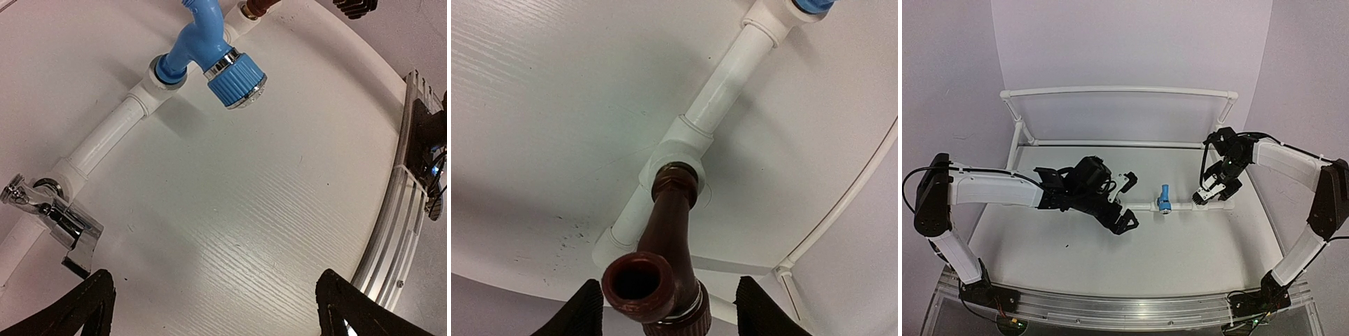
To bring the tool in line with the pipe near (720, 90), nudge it right.
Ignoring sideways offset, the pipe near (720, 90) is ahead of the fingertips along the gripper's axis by 109 mm.
